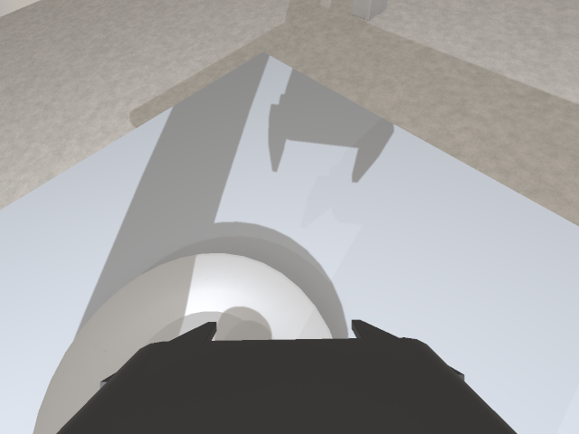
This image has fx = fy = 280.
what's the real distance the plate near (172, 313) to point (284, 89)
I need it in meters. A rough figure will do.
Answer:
0.32 meters
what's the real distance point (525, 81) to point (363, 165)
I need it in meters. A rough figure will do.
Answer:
1.99 meters
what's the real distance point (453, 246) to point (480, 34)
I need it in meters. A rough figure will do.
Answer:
2.38 meters
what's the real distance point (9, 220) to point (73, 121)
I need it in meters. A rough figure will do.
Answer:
2.03 meters
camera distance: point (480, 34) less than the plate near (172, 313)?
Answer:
no
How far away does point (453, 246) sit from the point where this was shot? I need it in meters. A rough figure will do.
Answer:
0.26 meters
